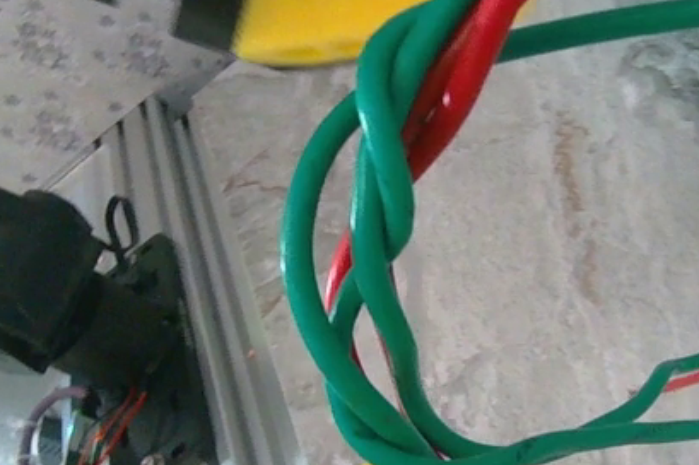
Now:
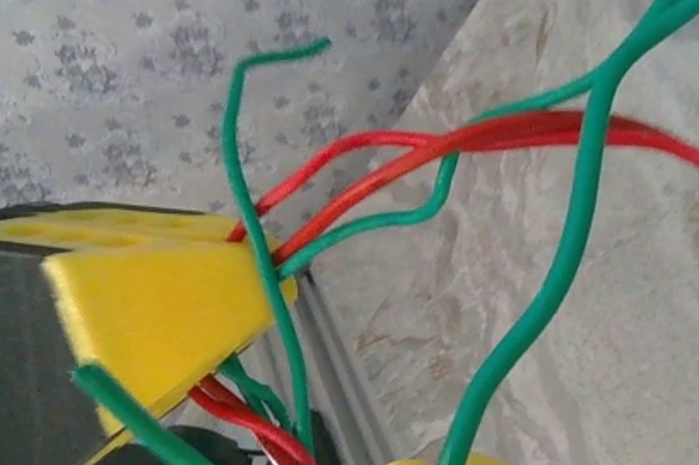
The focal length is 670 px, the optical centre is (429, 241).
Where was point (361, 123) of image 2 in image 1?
out of view
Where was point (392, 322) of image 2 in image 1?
[265, 171]
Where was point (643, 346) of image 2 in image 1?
[491, 223]
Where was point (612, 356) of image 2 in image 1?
[463, 227]
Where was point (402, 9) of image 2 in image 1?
out of view
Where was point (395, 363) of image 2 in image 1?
[261, 206]
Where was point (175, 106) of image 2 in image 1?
out of view
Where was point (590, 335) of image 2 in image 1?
[449, 209]
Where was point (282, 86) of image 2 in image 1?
out of view
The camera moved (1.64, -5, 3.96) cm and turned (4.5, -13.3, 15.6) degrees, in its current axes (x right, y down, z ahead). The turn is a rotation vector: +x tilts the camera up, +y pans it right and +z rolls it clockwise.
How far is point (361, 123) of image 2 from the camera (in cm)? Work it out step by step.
In image 1: out of view, so can't triangulate
Depth by eye ≈ 63.7 cm
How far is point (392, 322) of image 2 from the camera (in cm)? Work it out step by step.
In image 1: (265, 171)
Lens distortion: small
Corrected for the turn = (265, 171) rotated by (-4.5, 13.3, -15.6) degrees = (417, 249)
Disparity in y = 249 - 322 = -73 px
Pixels from centre = 249 - 241 = 8 px
Depth = (focal length · move down - pixels from centre · move ahead) / disparity = (670 · (-5) - 8 · 3.96) / (-73) = (-3350 - 31.68) / (-73) = -3381.68 / (-73) = 46.3 cm
